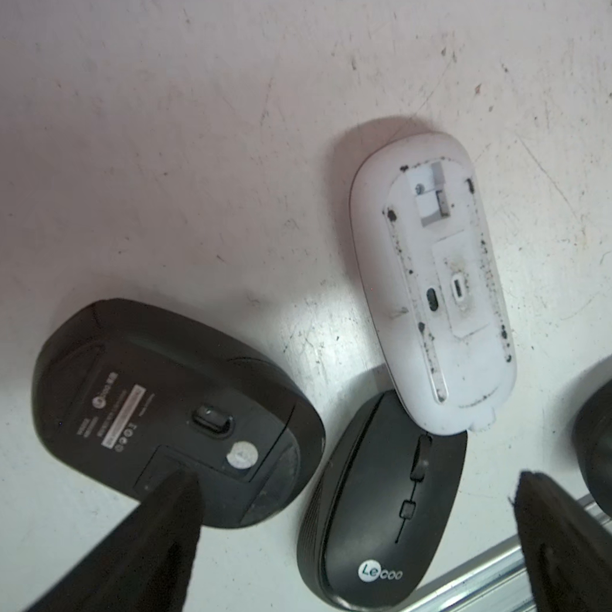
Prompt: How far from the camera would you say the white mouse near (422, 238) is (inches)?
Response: It's roughly 5.6in from the lens.

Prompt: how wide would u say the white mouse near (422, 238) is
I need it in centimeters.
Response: I'd put it at 5.3cm.

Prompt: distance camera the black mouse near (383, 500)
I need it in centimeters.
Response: Approximately 16.7cm.

